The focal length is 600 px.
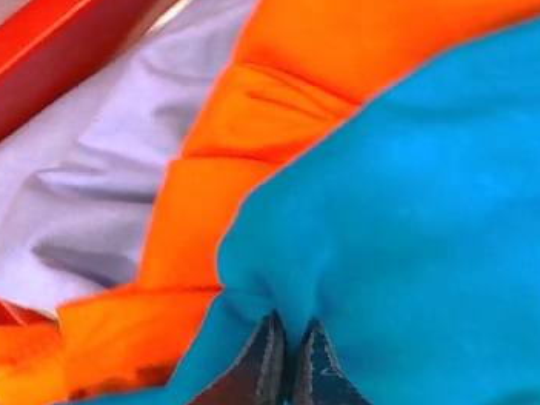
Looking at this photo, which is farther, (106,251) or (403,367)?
(106,251)

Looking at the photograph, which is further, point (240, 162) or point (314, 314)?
point (240, 162)

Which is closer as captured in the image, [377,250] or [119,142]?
[377,250]

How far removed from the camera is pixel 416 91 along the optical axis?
0.16m

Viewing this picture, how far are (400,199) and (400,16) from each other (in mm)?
49

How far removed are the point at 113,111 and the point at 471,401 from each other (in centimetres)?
16.0

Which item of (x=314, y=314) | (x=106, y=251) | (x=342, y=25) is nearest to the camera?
(x=314, y=314)

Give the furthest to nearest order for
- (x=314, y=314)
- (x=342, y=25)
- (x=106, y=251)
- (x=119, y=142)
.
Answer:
(x=119, y=142), (x=106, y=251), (x=342, y=25), (x=314, y=314)

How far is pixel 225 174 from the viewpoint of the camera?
0.18 meters

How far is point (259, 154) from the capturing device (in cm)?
18.6

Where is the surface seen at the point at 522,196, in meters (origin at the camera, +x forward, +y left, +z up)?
(0.157, -0.067, 0.002)

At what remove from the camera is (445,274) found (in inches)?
6.12

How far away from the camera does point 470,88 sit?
157 mm

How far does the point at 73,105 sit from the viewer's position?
24.9 centimetres

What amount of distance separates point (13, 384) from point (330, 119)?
137 millimetres

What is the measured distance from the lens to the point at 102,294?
7.32 inches

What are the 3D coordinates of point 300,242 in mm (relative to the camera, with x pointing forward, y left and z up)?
(145, -8, -10)

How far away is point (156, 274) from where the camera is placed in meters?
0.18

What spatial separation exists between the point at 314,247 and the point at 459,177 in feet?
0.14

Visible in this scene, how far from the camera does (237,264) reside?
14.6cm

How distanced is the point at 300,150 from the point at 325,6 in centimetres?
4.0

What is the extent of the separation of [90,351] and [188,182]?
0.06 m

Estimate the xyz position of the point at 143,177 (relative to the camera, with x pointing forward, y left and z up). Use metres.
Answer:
(0.221, 0.045, 0.008)
